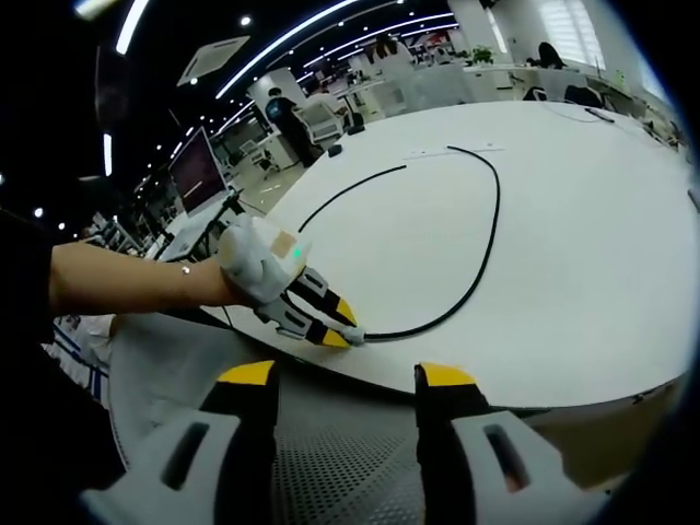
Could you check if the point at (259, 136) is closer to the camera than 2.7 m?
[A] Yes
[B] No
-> B
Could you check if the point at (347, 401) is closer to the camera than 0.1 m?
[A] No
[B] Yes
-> A
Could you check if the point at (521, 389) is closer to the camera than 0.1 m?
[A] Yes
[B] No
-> B
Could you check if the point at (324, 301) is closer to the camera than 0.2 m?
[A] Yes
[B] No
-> B
